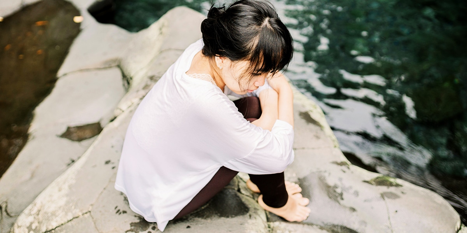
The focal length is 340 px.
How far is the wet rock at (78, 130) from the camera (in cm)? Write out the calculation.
Edge pixels: (59, 136), (102, 129)
Physical span ~ 40.8 cm
Span in pixels = sqrt((102 - 59)**2 + (136 - 129)**2) = 44 px
Distance from the camera = focal length * physical span / span in pixels = 340 * 40.8 / 44 = 315.3 cm
